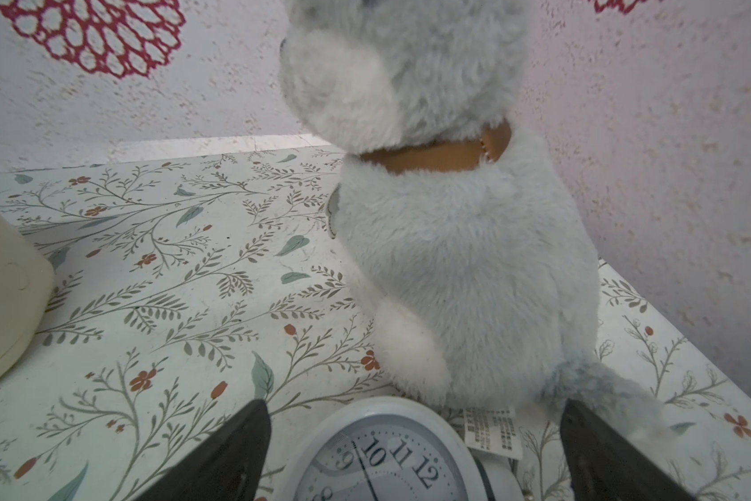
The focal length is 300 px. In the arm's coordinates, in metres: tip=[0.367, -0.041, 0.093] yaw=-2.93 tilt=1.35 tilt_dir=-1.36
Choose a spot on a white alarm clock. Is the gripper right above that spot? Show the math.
White alarm clock: pixel (385, 464)
Spot straight below the gripper: (415, 472)
Error right in the image ≈ -0.013 m
Error up in the image ≈ 0.003 m
Image right, in the arm's axes = (cos(yaw), sin(yaw)) = (cos(-2.93), sin(-2.93)) = (-0.978, -0.210)
Image up, in the arm's axes = (-sin(yaw), cos(yaw)) = (0.210, -0.978)
Move = error right · image right + error up · image up = -0.013 · (-0.978, -0.210) + 0.003 · (0.210, -0.978) = (0.013, 0.000) m
New position = tip + move = (0.367, -0.041) + (0.013, 0.000) = (0.380, -0.041) m
Length of the move = √(0.013² + 0.000²) = 0.013 m
Lined up (within 0.02 m)? 0.013 < 0.02, so yes
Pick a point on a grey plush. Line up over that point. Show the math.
Grey plush: pixel (454, 264)
Spot straight below the gripper: (415, 472)
Error right in the image ≈ 0.015 m
Error up in the image ≈ 0.054 m
Image right, in the arm's axes = (cos(yaw), sin(yaw)) = (cos(-2.93), sin(-2.93)) = (-0.978, -0.210)
Image up, in the arm's axes = (-sin(yaw), cos(yaw)) = (0.210, -0.978)
Move = error right · image right + error up · image up = 0.015 · (-0.978, -0.210) + 0.054 · (0.210, -0.978) = (-0.003, -0.056) m
New position = tip + move = (0.367, -0.041) + (-0.003, -0.056) = (0.364, -0.097) m
Length of the move = √((-0.003)² + (-0.056)²) = 0.056 m
Lined up already (within 0.02 m)? 0.056 ≥ 0.02, so no
